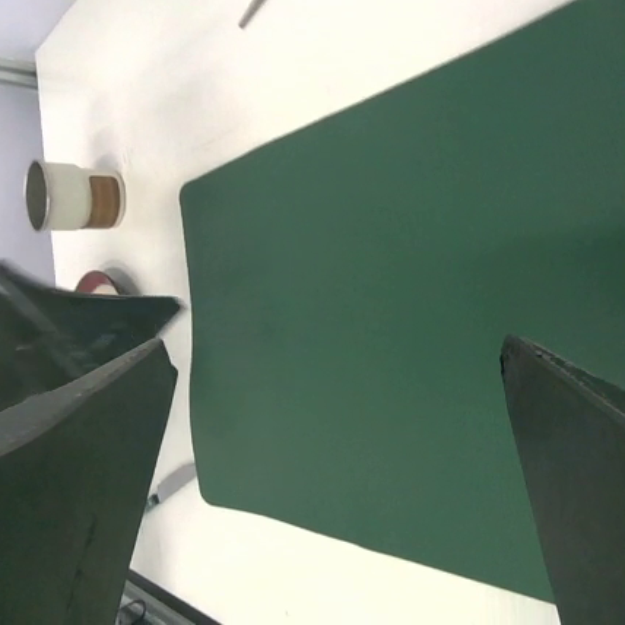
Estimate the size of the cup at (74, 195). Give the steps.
True span ≈ 10.4 cm
Opposite edges: (25, 195), (124, 195)
Span in the image = 124 - 25 = 99 px
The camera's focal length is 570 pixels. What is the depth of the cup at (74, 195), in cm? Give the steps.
Distance = focal length · true span / span in the image = 570 · 10.4 / 99 = 59.9 cm
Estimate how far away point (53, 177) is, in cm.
56.8
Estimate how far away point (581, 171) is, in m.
0.269
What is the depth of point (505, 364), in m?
0.148
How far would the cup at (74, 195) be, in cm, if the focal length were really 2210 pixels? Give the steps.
Distance = focal length · true span / span in the image = 2210 · 10.4 / 99 = 232.2 cm
